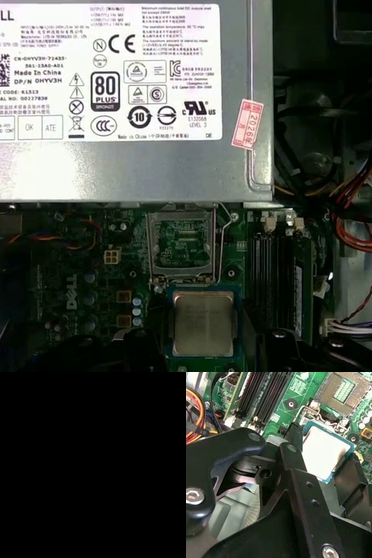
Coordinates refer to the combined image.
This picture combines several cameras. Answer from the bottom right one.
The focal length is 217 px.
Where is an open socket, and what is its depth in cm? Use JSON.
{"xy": [342, 387], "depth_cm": 20.5}
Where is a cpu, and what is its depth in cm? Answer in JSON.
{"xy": [322, 447], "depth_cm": 14.7}
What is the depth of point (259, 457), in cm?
10.5
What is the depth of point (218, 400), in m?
0.217
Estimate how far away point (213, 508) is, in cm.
6.5
